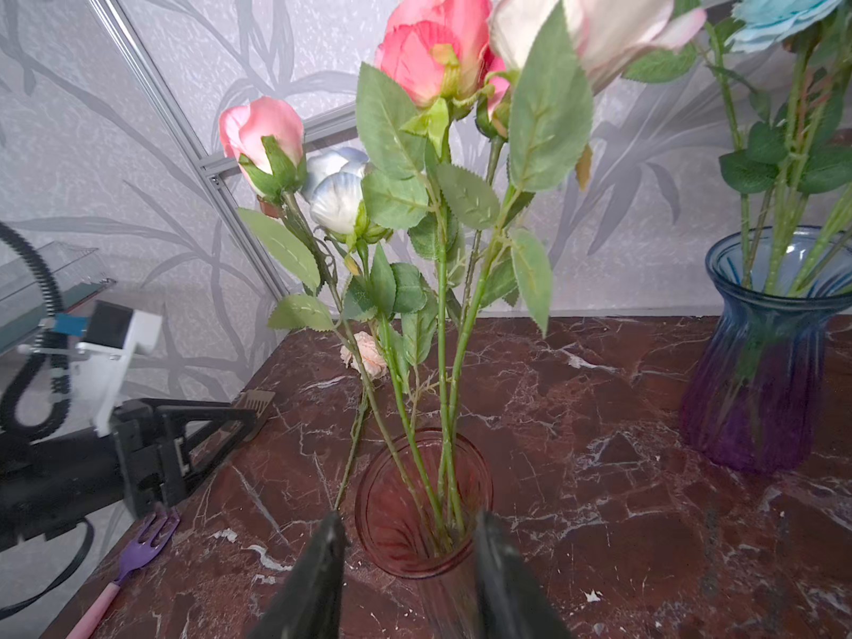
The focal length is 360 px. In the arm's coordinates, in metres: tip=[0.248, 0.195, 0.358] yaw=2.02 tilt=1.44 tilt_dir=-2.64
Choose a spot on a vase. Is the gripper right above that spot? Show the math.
Vase: at (752, 400)
Going straight down, the gripper lands: below the picture
Gap right in the picture ≈ 0.255 m
Gap up in the picture ≈ 0.185 m
Picture right, in the arm's axes = (cos(yaw), sin(yaw)) = (cos(2.02), sin(2.02)) = (-0.434, 0.901)
Picture up, in the arm's axes = (-sin(yaw), cos(yaw)) = (-0.901, -0.434)
Move = gap right × picture right + gap up × picture up = 0.255 × (-0.434, 0.901) + 0.185 × (-0.901, -0.434) = (-0.277, 0.149) m
New position = tip + move = (0.248, 0.195) + (-0.277, 0.149) = (-0.029, 0.344) m
Distance to move = √((-0.277)² + 0.149²) = 0.315 m
Lined up (within 0.02 m)? 0.315 ≥ 0.02, so no
